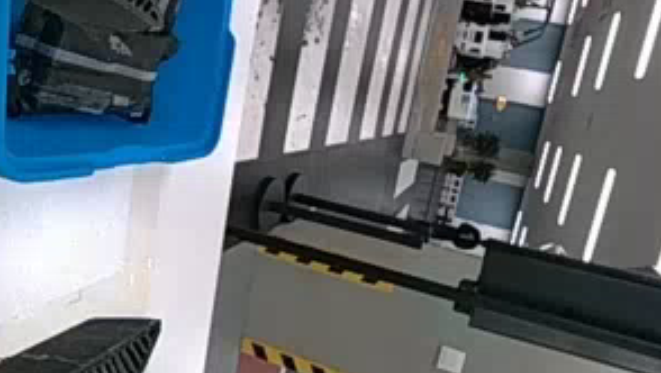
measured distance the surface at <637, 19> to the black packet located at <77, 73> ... 784.7 cm
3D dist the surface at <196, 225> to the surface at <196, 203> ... 3.3 cm
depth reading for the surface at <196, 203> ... 61.9 cm
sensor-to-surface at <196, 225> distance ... 63.2 cm
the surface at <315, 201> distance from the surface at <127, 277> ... 248.9 cm
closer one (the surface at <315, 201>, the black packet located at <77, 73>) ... The black packet located at <77, 73>
